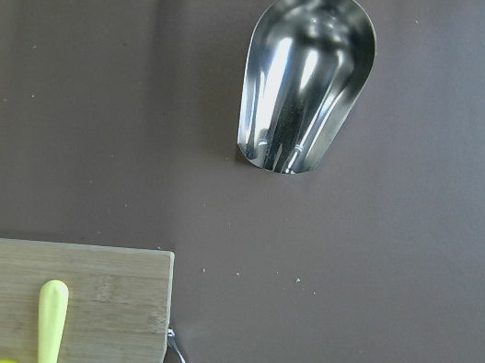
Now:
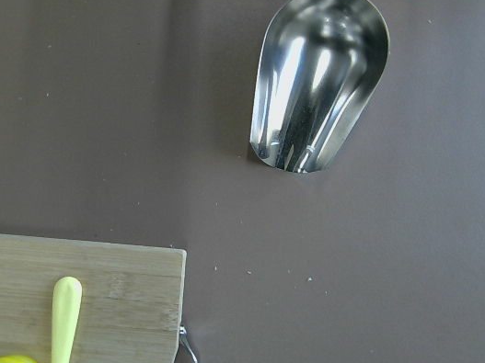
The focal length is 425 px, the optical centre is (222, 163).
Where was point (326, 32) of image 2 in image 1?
[313, 33]
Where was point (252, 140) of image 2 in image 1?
[240, 140]
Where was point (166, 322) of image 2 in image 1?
[154, 324]
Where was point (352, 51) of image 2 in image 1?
[339, 52]
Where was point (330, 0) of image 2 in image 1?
[317, 1]
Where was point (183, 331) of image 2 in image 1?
[171, 333]
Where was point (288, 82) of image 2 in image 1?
[275, 82]
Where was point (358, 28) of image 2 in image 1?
[345, 29]
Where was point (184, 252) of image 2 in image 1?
[172, 254]
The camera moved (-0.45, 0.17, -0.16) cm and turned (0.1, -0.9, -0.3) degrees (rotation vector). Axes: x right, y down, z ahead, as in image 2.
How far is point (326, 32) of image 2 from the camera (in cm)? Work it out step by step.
Match in image 1: (313, 33)
Lens distortion: small
Corrected for the turn = (313, 33) rotated by (-0.1, 0.9, 0.3) degrees = (321, 34)
Shift in x = 321 - 326 = -5 px, too small to triangulate
Depth by eye ≈ 33.6 cm
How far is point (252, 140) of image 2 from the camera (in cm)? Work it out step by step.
Match in image 1: (240, 140)
Lens distortion: small
Corrected for the turn = (240, 140) rotated by (-0.1, 0.9, 0.3) degrees = (247, 141)
Shift in x = 247 - 252 = -5 px, too small to triangulate
Depth by eye ≈ 34.7 cm
